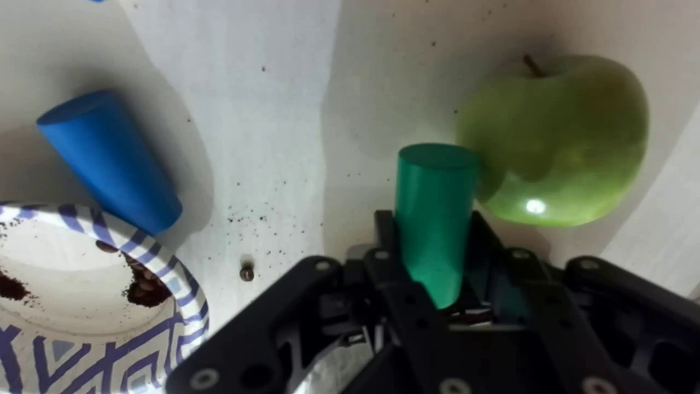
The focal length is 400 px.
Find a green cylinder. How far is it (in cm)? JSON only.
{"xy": [435, 189], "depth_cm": 14.0}
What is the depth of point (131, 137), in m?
0.169
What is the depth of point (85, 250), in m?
0.215
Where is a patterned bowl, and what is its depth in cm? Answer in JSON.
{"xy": [188, 298], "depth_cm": 19.6}
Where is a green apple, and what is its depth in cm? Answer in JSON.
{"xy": [564, 142], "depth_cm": 14.4}
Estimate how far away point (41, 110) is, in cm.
17.3
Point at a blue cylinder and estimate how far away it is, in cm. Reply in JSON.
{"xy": [117, 164], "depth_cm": 16.5}
